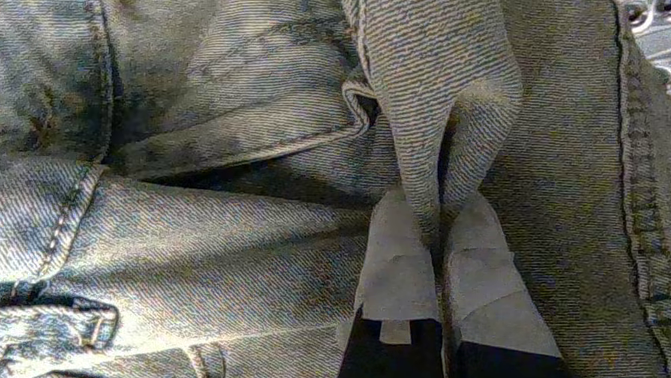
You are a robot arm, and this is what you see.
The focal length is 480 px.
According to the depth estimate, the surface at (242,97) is 7.9 inches from the camera.
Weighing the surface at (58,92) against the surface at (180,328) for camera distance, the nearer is the surface at (180,328).
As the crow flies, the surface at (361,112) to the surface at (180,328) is 3.7 inches.
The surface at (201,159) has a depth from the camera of 7.8 inches.
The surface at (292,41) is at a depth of 7.4 inches.
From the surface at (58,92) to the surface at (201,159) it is 2.8 inches.
